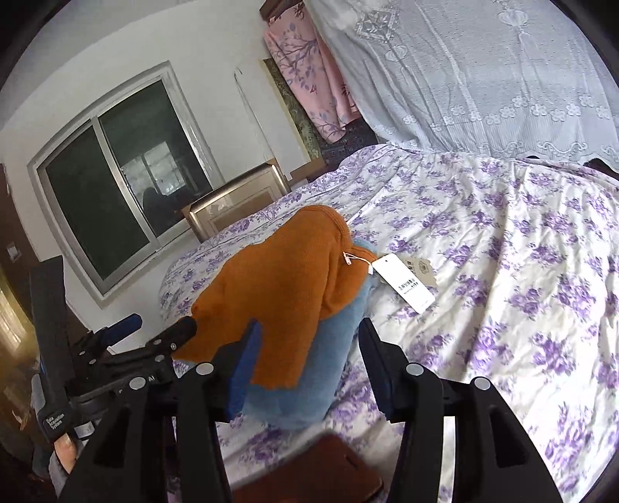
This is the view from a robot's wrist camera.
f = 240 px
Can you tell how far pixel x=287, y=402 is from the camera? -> roughly 6.9 in
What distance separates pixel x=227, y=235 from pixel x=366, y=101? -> roughly 30.1 in
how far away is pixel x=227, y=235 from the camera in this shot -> roughly 28.7 in
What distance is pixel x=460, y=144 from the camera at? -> roughly 24.1 in
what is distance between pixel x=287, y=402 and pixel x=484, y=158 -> roughly 28.7 in
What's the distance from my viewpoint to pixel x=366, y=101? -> roughly 31.4 in
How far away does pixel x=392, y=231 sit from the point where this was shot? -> roughly 17.5 in
